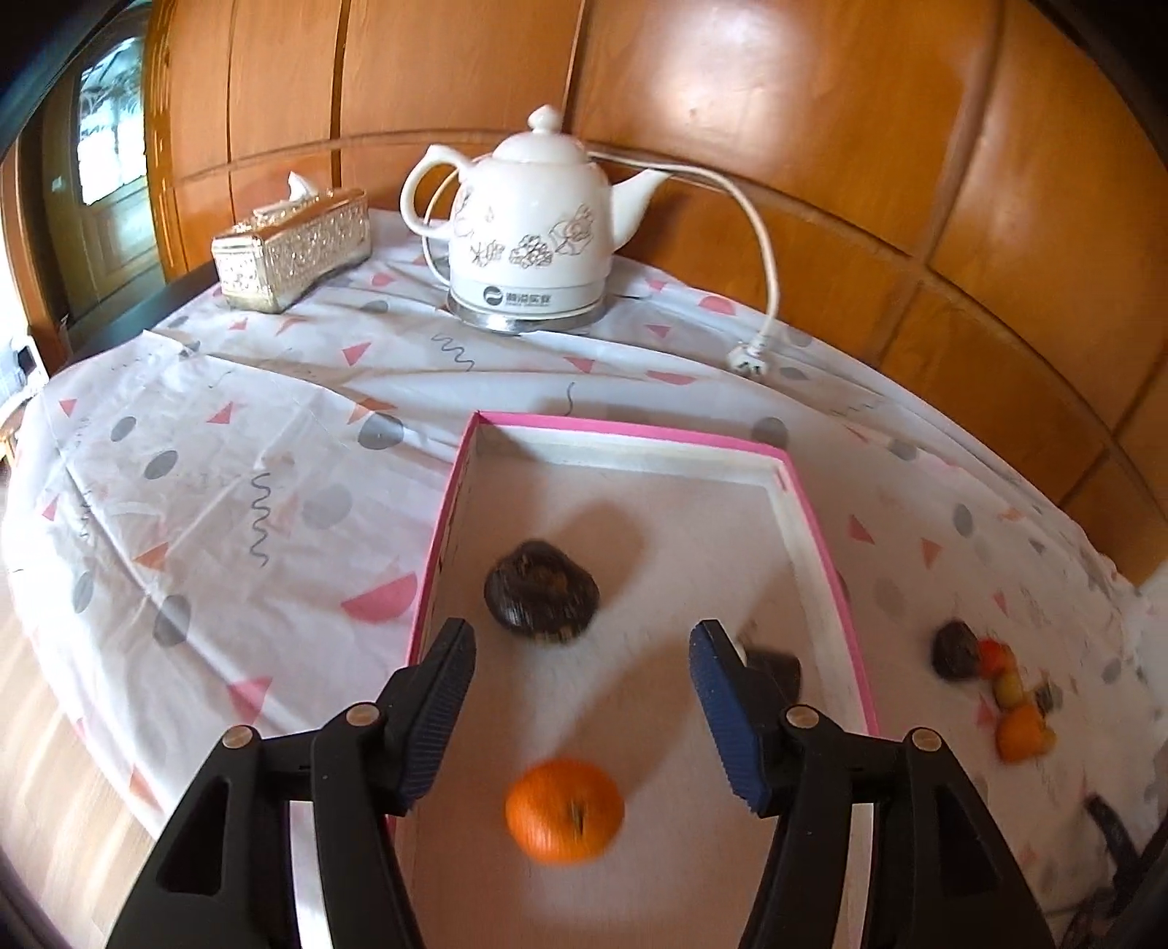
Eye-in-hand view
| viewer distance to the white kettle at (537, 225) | 291 mm |
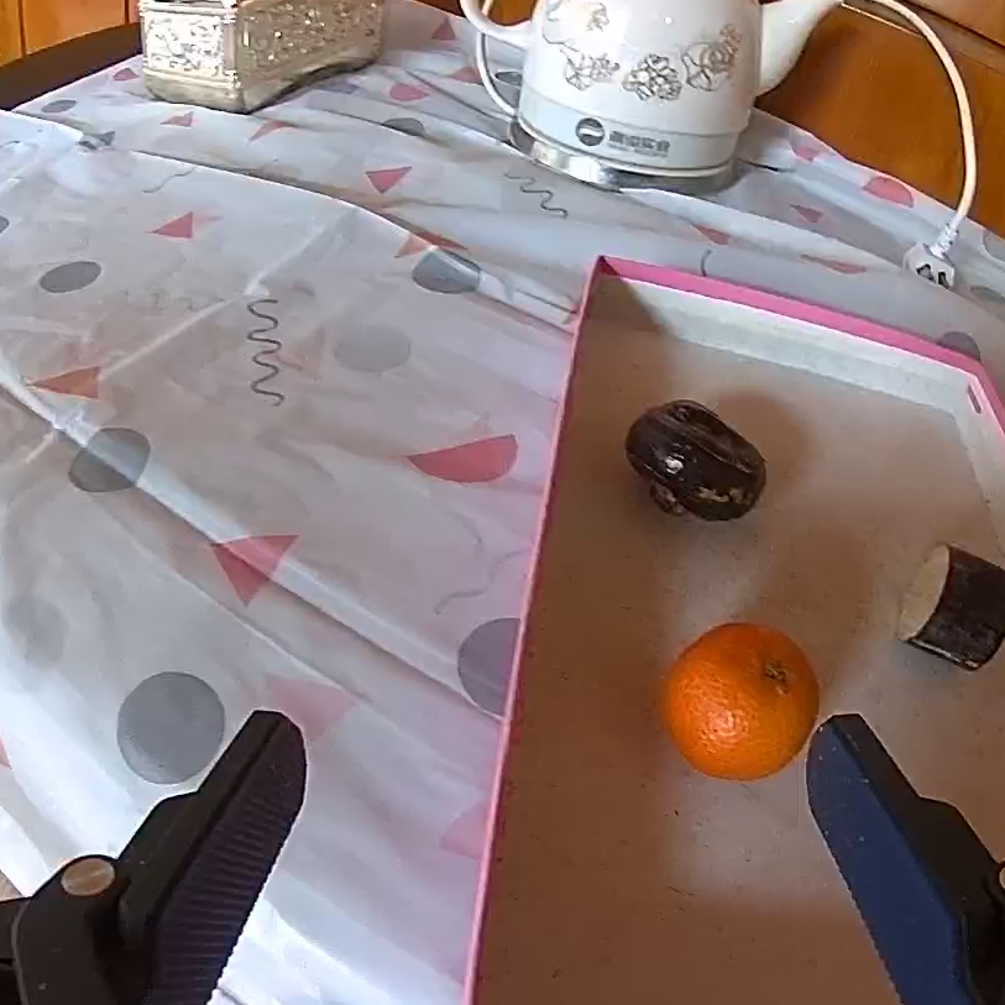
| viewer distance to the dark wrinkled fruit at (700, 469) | 226 mm |
